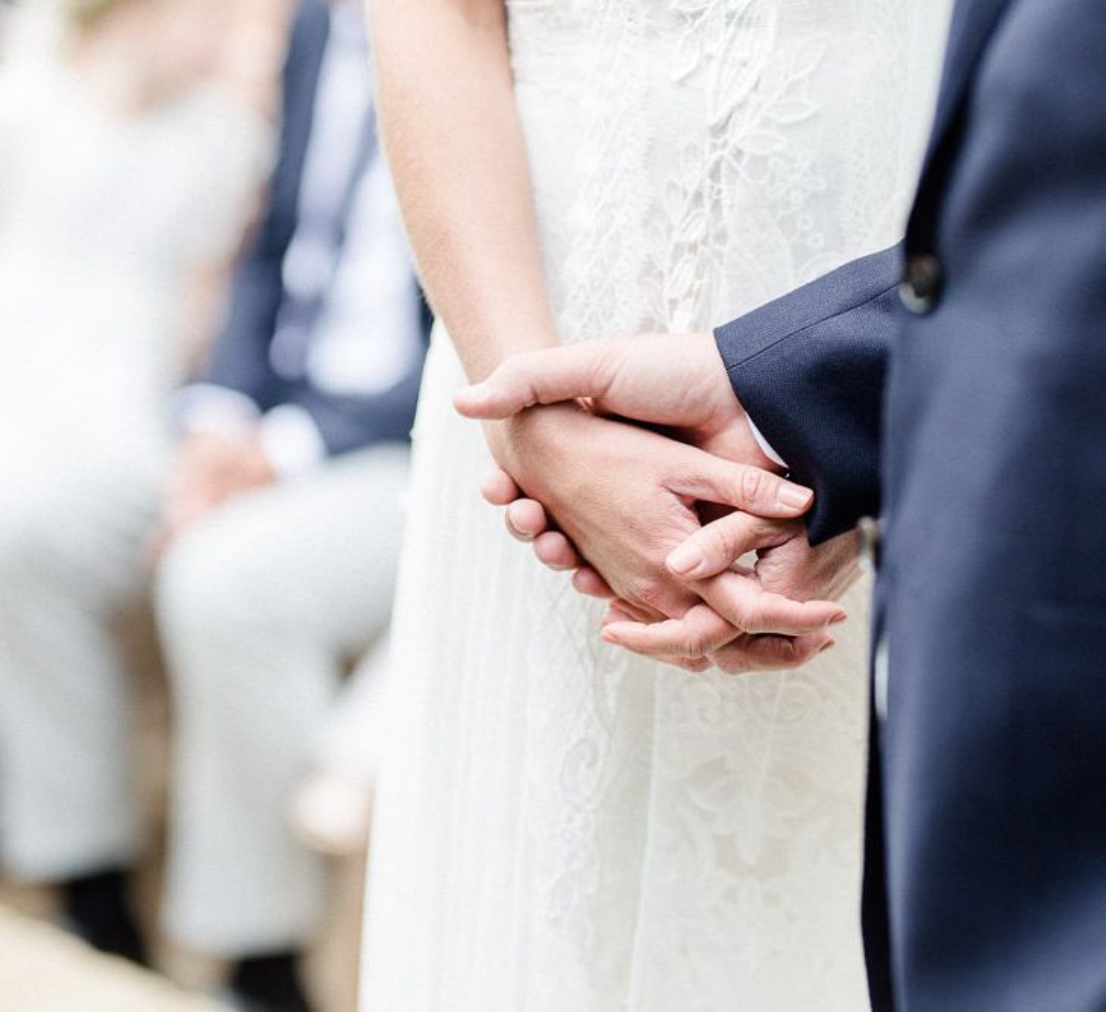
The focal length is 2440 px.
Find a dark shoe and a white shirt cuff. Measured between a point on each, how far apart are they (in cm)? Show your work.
Dark shoe: pixel (105, 915), depth ≈ 284.6 cm
White shirt cuff: pixel (292, 440), depth ≈ 266.3 cm
Offset in the image plane ≈ 59.7 cm
Depth offset = 284.6 − 266.3 = 18.3 cm
Distance = √(offset in the image plane² + depth offset²) = √(59.7² + 18.3²) = 62.4 cm
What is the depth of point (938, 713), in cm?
105.9
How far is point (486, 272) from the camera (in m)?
1.38
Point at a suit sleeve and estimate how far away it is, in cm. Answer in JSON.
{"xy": [821, 383], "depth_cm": 127.0}
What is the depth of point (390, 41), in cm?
145.2
